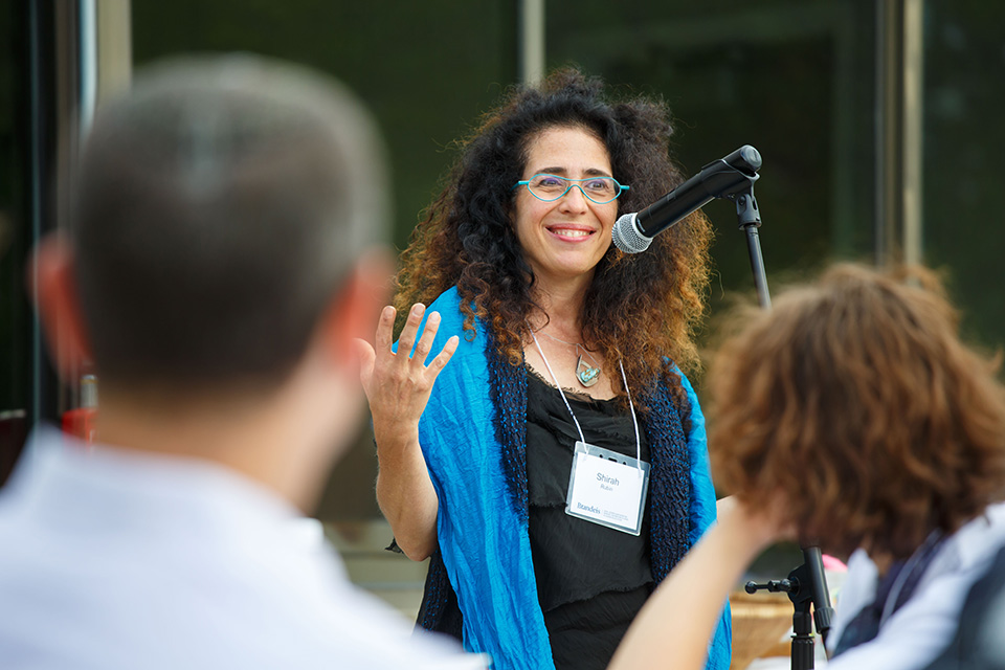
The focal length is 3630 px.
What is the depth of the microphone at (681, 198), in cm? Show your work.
Edges: (615, 244), (760, 156)
True size across the line of sight ≈ 19.6 cm
Size in the image = sqrt((760 - 615)^2 + (244 - 156)^2) = 170 px
Distance from the camera = focal length * true size / size in the image = 3630 * 19.6 / 170 = 418.5 cm
